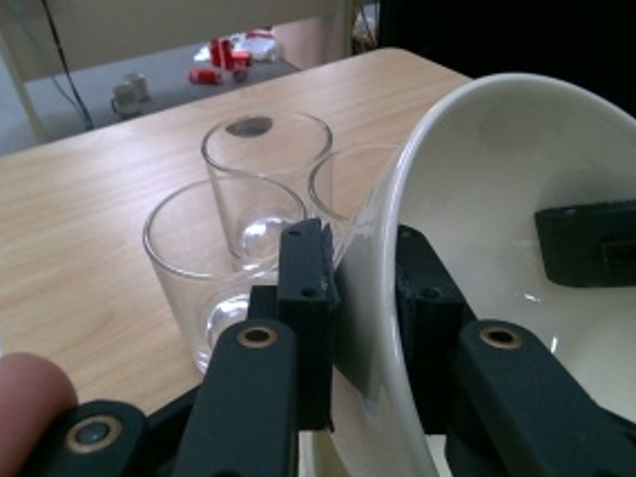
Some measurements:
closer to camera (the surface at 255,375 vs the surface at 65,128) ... the surface at 255,375
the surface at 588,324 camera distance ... 5.7 inches
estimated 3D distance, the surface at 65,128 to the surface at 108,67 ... 27.7 inches
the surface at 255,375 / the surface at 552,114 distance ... 3.8 inches
